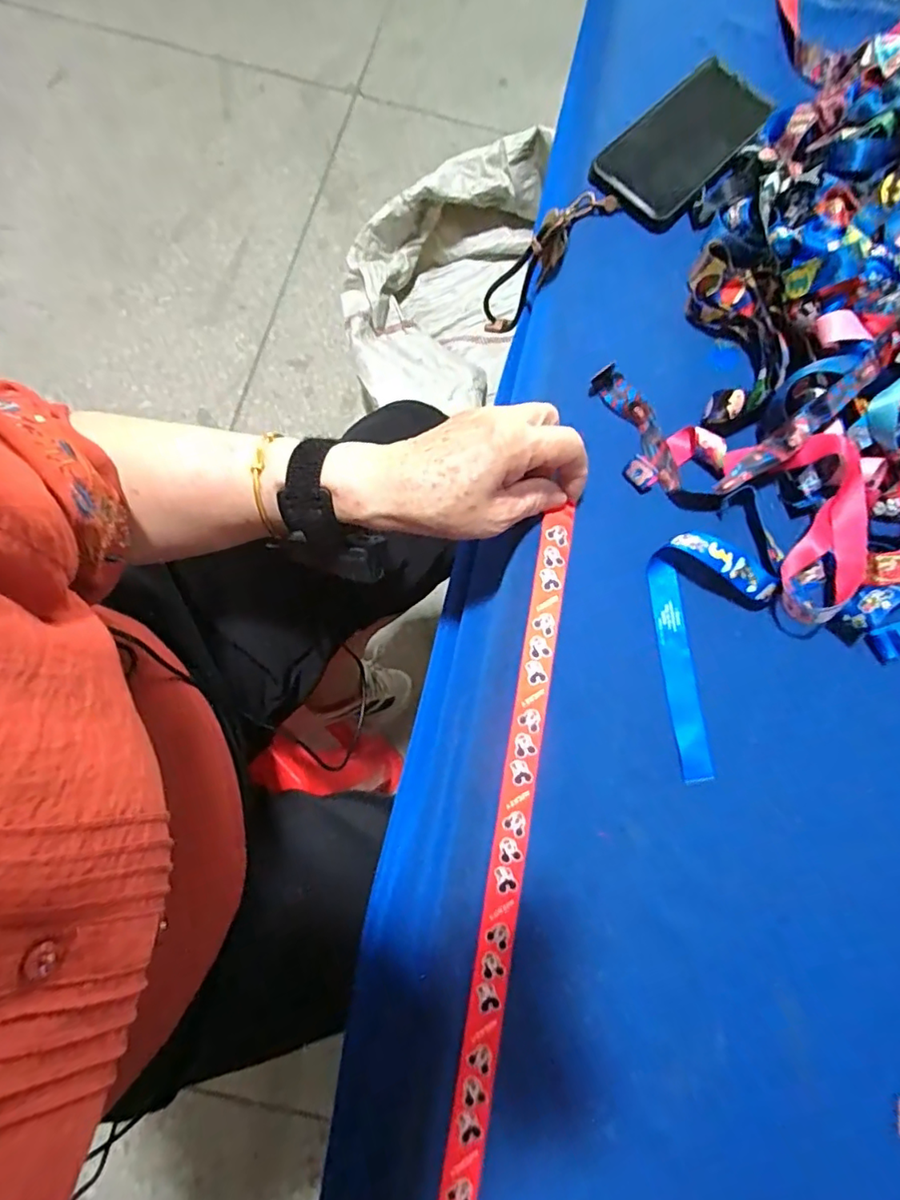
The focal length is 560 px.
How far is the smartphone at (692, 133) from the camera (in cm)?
45.0
